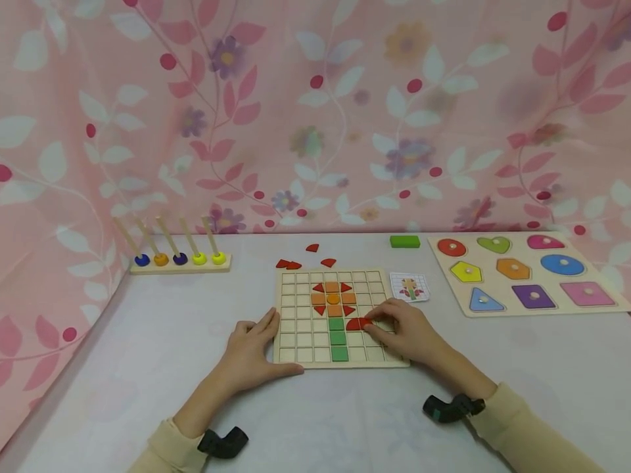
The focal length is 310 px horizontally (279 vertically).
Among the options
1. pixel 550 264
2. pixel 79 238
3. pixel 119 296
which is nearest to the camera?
pixel 79 238

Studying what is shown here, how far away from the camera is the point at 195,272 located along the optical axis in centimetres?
64.9

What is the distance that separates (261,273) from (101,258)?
0.296 metres

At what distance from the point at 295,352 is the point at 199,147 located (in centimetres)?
45.9

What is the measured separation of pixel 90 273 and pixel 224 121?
372 millimetres

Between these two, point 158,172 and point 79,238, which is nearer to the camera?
point 79,238

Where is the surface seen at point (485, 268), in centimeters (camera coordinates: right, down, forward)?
(34.5, 7.2, 65.4)

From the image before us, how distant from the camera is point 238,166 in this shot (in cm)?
60.6

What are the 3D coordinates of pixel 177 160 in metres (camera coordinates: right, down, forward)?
(-0.290, -0.176, 0.624)

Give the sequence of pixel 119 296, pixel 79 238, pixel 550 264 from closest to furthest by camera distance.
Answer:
pixel 79 238 < pixel 119 296 < pixel 550 264

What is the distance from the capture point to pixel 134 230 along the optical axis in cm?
62.2

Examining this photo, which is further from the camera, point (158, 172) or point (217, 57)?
point (158, 172)

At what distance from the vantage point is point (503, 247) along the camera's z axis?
698mm

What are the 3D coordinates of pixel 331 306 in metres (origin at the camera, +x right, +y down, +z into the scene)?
(0.030, 0.146, 0.583)

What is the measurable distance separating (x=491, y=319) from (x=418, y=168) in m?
0.345

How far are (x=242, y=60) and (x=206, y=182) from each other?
0.838 ft

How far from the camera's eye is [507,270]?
651 millimetres

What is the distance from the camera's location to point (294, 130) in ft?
1.886

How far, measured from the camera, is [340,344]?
0.530 meters

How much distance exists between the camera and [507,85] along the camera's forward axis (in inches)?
20.96

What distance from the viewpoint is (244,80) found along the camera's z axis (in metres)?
0.493

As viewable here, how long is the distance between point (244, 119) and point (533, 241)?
2.191ft

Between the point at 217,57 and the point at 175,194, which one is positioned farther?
the point at 175,194
